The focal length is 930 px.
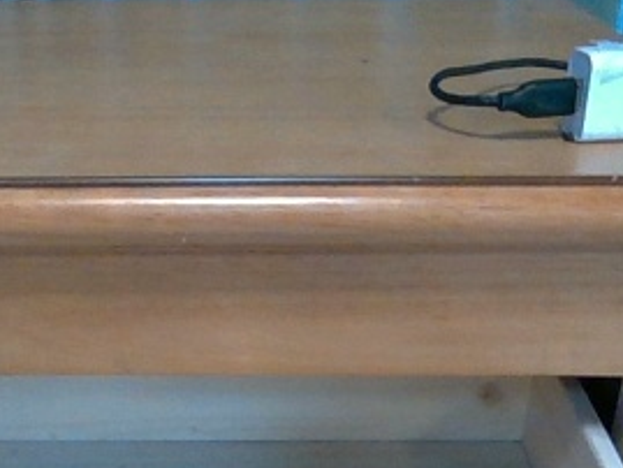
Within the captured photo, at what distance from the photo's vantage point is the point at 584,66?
1.333 ft

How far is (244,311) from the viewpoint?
1.262ft

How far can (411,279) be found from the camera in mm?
383

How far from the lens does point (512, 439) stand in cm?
53.4

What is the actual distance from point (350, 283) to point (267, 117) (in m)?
0.104

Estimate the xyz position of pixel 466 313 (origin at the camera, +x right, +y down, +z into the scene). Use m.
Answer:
(0.065, 0.034, 0.392)

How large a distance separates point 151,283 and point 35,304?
5.0 cm

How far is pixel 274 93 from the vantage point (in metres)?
0.486

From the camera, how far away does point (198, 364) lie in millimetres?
396

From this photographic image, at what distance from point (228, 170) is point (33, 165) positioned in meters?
0.080

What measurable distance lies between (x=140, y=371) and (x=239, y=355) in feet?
0.147

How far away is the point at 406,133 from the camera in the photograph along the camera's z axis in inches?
16.67

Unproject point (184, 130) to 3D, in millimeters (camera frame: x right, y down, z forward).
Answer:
(-58, -45, 423)

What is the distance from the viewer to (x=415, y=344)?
0.397 m

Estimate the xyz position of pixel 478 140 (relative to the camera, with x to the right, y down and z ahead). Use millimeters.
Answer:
(72, -39, 417)

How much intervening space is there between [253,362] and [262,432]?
0.144 m

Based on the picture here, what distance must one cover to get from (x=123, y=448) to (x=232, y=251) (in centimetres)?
20.2

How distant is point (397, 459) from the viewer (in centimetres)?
51.6
